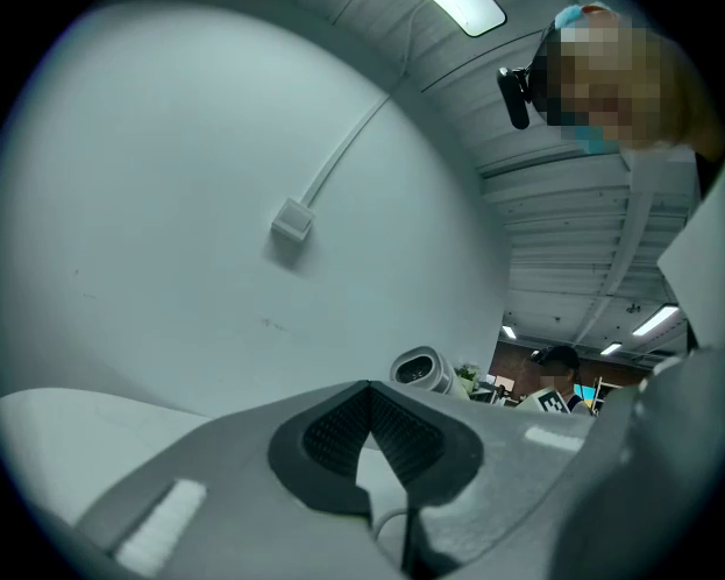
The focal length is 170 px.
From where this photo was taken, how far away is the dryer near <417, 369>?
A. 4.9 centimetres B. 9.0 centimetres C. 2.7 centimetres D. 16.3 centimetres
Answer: D
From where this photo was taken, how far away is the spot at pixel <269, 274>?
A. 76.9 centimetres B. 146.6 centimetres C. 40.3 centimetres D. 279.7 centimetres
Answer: C
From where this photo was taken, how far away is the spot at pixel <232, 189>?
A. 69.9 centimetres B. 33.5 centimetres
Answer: B
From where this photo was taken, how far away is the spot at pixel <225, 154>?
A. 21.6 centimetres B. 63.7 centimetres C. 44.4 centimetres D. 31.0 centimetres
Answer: D
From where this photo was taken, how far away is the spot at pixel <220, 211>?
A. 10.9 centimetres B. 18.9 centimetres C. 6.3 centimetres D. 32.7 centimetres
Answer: D
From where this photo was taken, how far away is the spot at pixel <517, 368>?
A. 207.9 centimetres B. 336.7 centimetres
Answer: B
